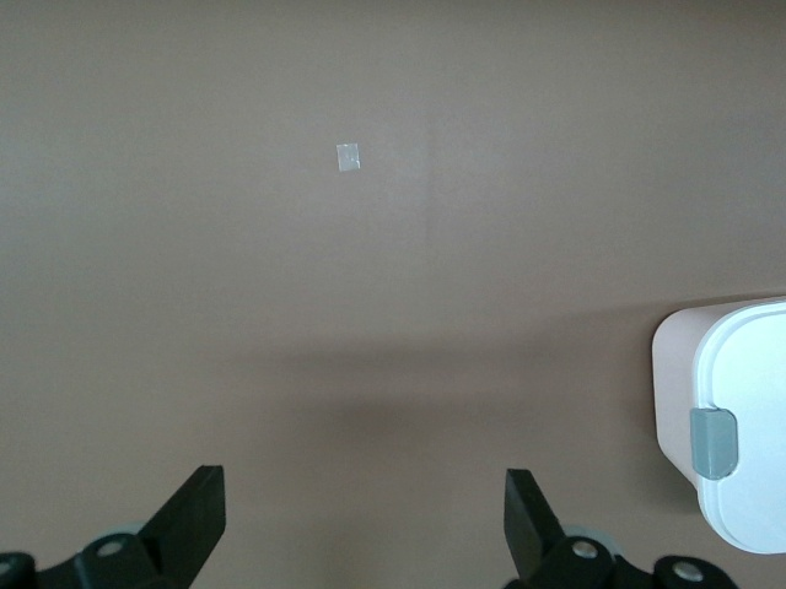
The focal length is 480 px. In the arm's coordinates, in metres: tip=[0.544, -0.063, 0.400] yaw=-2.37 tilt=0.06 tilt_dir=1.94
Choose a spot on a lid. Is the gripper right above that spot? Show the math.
Lid: at (738, 420)
Spot straight below the gripper: (396, 302)
Offset right in the image ≈ 0.314 m
Offset up in the image ≈ -0.092 m
Image right, in the arm's axes = (cos(yaw), sin(yaw)) = (cos(-2.37), sin(-2.37)) = (-0.717, -0.697)
Image up, in the arm's axes = (-sin(yaw), cos(yaw)) = (0.697, -0.717)
Move = offset right * image right + offset up * image up = 0.314 * (-0.717, -0.697) + (-0.092) * (0.697, -0.717) = (-0.289, -0.153) m
Goal = tip + move = (0.544, -0.063) + (-0.289, -0.153) = (0.255, -0.216) m
Length of the move = sqrt((-0.289)^2 + (-0.153)^2) = 0.327 m
Lined up (within 0.02 m)? 0.327 >= 0.02, so no
